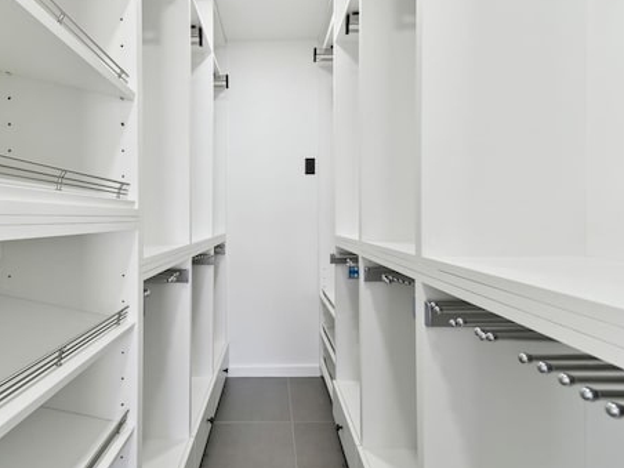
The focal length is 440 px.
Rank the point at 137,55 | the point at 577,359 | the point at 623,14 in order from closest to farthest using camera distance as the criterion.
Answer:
1. the point at 577,359
2. the point at 623,14
3. the point at 137,55

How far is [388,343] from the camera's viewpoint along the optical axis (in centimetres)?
175

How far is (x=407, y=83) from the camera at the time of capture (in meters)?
1.69

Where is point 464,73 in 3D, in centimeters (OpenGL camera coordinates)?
(34, 36, -100)

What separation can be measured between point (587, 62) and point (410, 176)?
2.56 feet

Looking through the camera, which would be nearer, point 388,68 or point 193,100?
point 388,68

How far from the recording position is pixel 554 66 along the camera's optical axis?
3.31 ft

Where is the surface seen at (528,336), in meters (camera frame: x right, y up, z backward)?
(0.40, -0.19, -0.84)

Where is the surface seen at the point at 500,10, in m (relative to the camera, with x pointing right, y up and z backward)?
(0.42, 0.50, -0.99)

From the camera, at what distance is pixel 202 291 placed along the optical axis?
98.5 inches

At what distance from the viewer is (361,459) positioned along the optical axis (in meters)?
1.63

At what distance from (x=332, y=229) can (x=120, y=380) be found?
217cm

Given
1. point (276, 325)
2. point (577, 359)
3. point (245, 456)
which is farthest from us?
point (276, 325)

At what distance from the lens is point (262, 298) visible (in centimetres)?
318

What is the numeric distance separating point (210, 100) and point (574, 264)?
6.73 feet

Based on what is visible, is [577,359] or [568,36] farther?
[568,36]

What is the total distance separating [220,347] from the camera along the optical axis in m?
2.89

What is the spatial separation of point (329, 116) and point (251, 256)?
1.14m

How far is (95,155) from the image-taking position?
1086 mm

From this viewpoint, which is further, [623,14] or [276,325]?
[276,325]

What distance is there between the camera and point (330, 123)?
3.13m

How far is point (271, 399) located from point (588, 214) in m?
2.24

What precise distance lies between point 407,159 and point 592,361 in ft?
3.63
